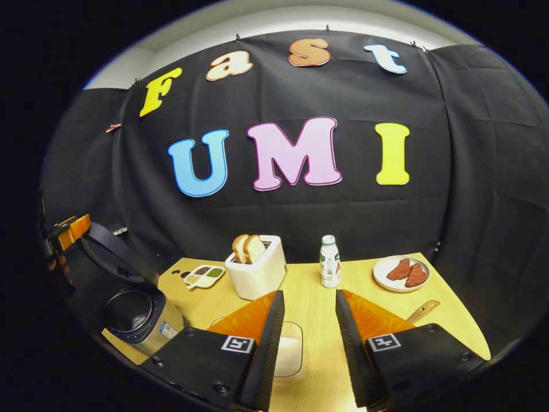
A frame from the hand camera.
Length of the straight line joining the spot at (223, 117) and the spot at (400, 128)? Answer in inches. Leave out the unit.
30.6
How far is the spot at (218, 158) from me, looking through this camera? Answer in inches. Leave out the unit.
29.4
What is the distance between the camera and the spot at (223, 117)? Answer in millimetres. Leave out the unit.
702
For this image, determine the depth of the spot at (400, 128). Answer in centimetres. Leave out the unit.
60.9
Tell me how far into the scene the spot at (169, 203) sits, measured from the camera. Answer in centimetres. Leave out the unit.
80.7
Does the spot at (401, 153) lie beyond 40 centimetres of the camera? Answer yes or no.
yes
